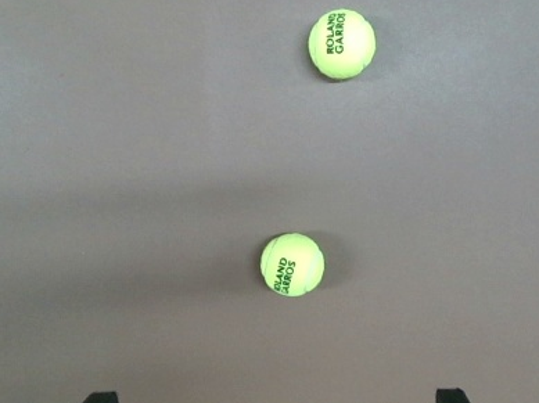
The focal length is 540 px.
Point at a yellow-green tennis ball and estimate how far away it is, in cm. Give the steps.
Position in the image: (342, 36)
Endpoints: (317, 68), (365, 20)
Span in the image = sqrt((365 - 317)^2 + (68 - 20)^2) = 68 px
Physical span ≈ 6.6 cm
Depth = focal length * physical span / span in the image = 540 * 6.6 / 68 = 52.4 cm
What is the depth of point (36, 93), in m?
0.589
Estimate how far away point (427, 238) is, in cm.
61.9
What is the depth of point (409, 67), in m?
0.586
